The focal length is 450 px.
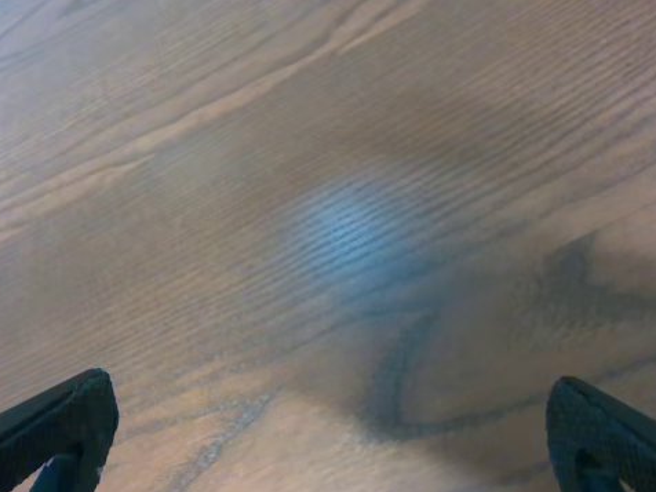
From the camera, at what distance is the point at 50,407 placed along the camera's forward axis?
0.075 meters

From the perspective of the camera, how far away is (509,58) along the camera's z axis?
24.6 centimetres

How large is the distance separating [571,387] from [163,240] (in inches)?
9.02

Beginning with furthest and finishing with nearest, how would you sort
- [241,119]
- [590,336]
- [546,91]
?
[241,119]
[546,91]
[590,336]

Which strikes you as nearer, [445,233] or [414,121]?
[445,233]

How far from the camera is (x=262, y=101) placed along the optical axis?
0.289 metres

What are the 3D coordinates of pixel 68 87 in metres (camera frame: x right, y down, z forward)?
(-0.214, -0.131, 0.365)

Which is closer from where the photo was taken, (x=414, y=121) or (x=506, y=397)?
(x=506, y=397)

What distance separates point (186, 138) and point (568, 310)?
24.3 centimetres

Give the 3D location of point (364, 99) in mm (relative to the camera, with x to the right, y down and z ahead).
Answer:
(22, -86, 264)

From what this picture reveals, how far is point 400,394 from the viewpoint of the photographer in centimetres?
18.7

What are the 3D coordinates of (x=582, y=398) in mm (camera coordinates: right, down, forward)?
(48, 29, 84)

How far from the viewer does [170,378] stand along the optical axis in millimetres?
222

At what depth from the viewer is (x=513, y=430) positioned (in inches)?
6.68

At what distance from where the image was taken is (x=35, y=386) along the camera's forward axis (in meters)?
0.244

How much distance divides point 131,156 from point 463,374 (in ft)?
0.826

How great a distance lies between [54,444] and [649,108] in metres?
0.260

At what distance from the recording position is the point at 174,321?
0.773ft

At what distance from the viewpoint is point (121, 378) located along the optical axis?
0.756ft

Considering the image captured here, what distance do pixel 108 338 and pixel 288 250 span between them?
112mm

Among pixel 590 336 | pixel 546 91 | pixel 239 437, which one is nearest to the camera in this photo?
pixel 590 336

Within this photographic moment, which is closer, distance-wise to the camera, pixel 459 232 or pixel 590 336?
pixel 590 336

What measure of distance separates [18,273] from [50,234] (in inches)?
1.21
